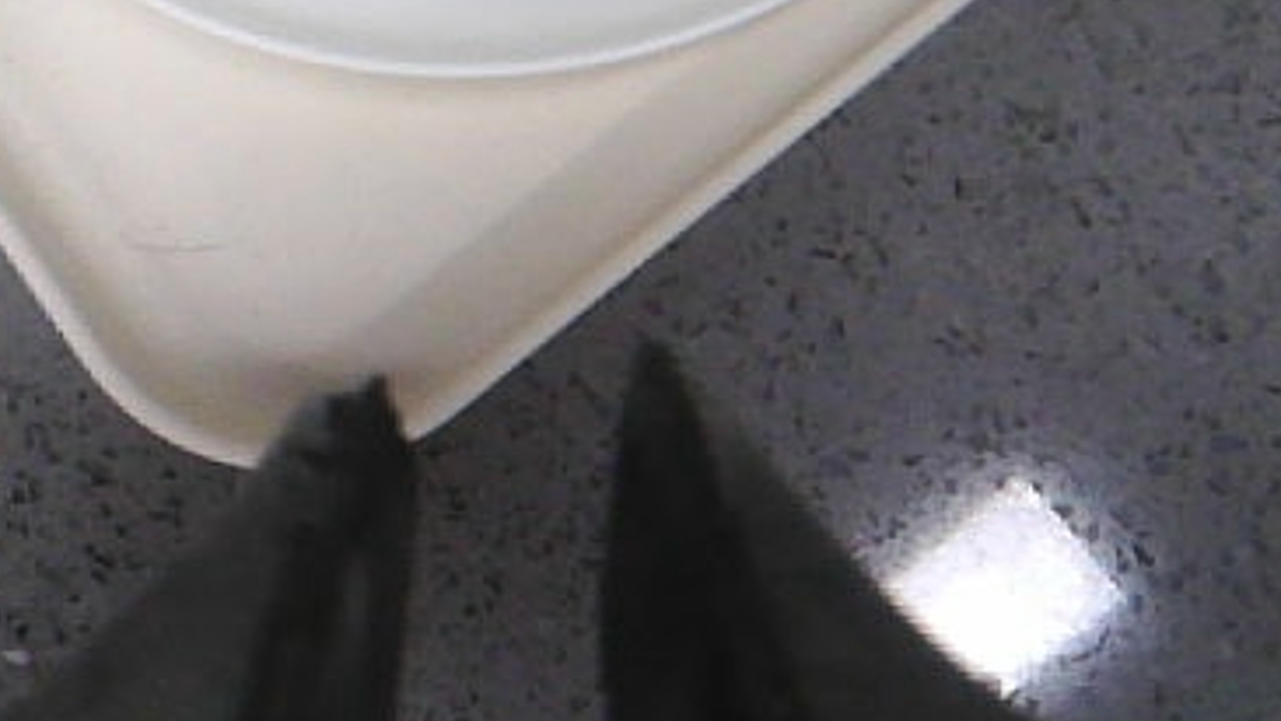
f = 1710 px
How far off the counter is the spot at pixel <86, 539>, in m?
around 0.000 meters
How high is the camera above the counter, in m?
around 0.229 meters
